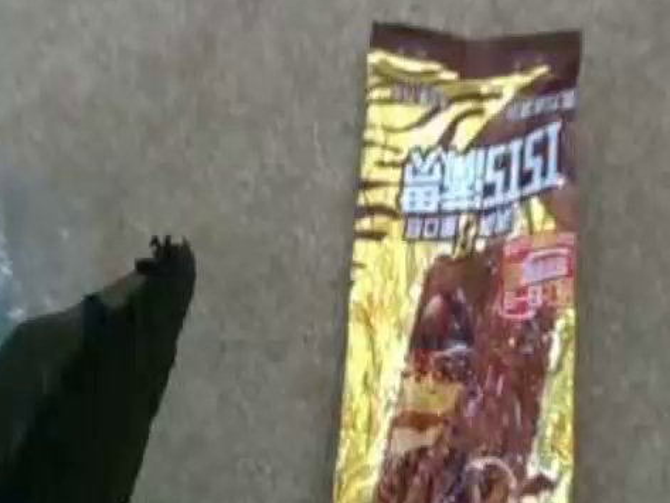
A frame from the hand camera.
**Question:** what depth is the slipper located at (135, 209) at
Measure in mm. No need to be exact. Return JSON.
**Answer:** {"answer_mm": null}

**Question:** Point (456, 267) closer than 500 millimeters to the lens? Return JSON.
**Answer:** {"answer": true}

**Question:** In this image, is point (37, 359) over 50 millimeters away from the camera? Return JSON.
**Answer:** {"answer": true}

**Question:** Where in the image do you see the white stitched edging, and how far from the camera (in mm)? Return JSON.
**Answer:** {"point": null, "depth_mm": null}

**Question:** The brown-gold wrapper located at (463, 384) is how far from the camera (mm)? No need to be exact. Return JSON.
**Answer:** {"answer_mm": 202}

